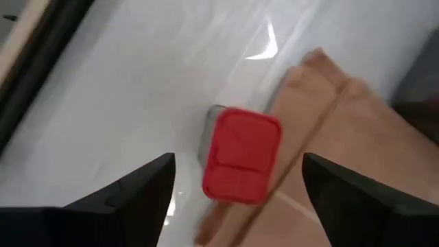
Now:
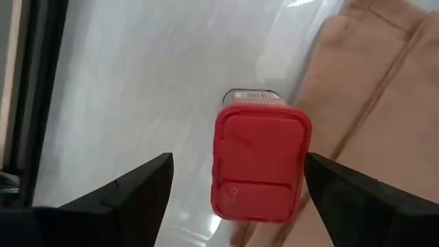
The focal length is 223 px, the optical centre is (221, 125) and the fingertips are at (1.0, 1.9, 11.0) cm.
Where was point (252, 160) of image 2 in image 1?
[241, 149]
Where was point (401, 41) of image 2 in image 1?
[335, 92]
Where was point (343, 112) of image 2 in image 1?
[296, 134]
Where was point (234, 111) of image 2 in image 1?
[232, 112]
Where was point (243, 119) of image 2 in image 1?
[238, 119]
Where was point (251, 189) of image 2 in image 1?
[237, 171]
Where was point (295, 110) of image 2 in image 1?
[273, 118]
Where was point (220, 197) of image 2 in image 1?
[211, 179]
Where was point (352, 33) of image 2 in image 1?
[306, 81]
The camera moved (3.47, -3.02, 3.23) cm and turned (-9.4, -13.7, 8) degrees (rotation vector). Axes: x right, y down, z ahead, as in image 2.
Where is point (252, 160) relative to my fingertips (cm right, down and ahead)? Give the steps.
Match in image 1: (241, 149)
Lens distortion: small
Corrected for the turn = (241, 149) rotated by (9.4, 13.7, -8) degrees = (298, 106)
Parallax in y = 106 − 160 = -54 px
Pixels from centre = 106 − 125 = -19 px
Depth = (focal length × move down − pixels from centre × move ahead) / parallax = (223 × (-3.02) − (-19) × 3.23) / (-54) = (-673.46 − (-61.37)) / (-54) = -612.09 / (-54) = 11.3 cm
Right of the camera = (x − centre x) × depth / focal length = (252 − 221) × 11.3 / 223 = 1.6 cm
Down from the camera = (y − centre y) × depth / focal length = (160 − 125) × 11.3 / 223 = 1.8 cm
Offset = (right, down, depth) − fingertips = (1.6, 1.8, 11.3) − (1.0, 1.9, 11.0) = (0.6, -0.1, 0.3) cm
Between the fingers? yes
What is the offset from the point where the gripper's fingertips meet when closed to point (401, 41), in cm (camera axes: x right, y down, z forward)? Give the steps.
Match in image 1: (335, 92)
Lens distortion: small
Corrected for the turn = (335, 92) rotated by (9.4, 13.7, -8) degrees = (411, 20)
Parallax in y = 20 − 41 = -21 px
Pixels from centre = 20 − 125 = -105 px
Depth = (focal length × move down − pixels from centre × move ahead) / parallax = (223 × (-3.02) − (-105) × 3.23) / (-21) = (-673.46 − (-339.15)) / (-21) = -334.31 / (-21) = 15.9 cm
Right of the camera ≈ 13.1 cm
Down from the camera ≈ -6.1 cm
Offset = (right, down, depth) − fingertips = (13.1, -6.1, 15.9) − (1.0, 1.9, 11.0) = (12.1, -8.0, 4.9) cm
Between the fingers? no
